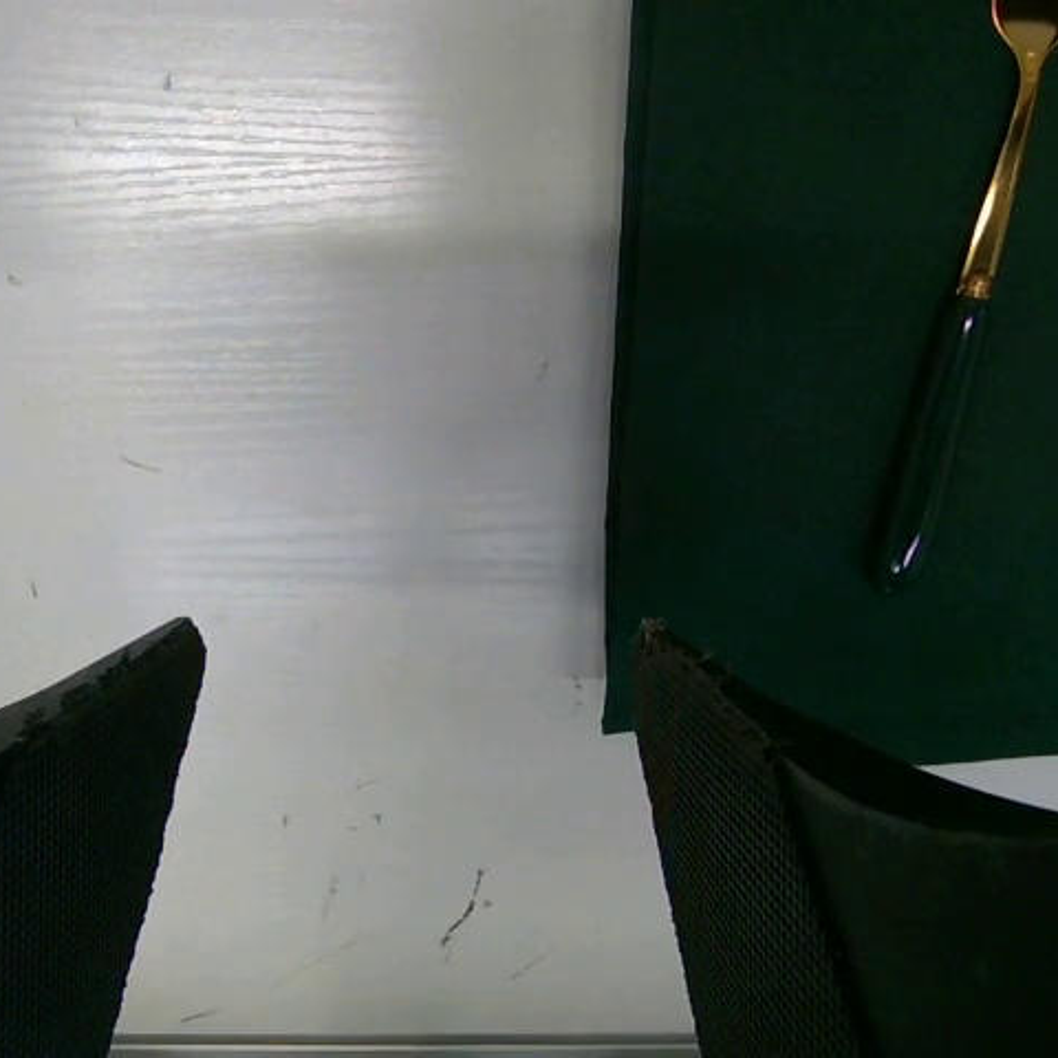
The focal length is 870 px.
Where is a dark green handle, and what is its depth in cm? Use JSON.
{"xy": [922, 463], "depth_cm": 22.9}
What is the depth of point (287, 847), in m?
0.304
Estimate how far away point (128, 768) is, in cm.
11.6
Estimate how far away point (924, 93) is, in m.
0.196
